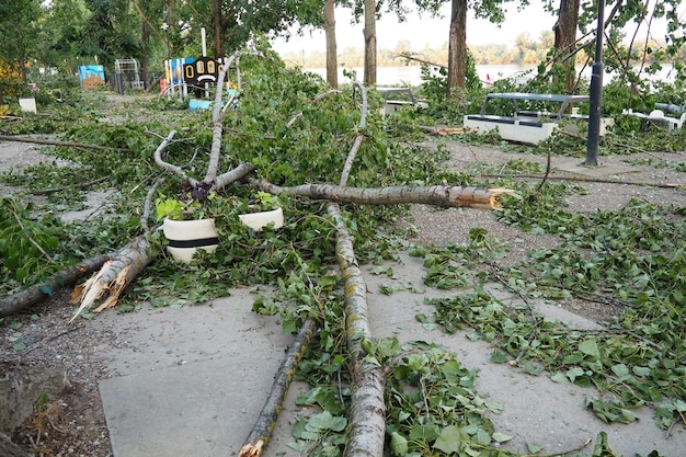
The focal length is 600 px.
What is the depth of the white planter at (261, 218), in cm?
490.6
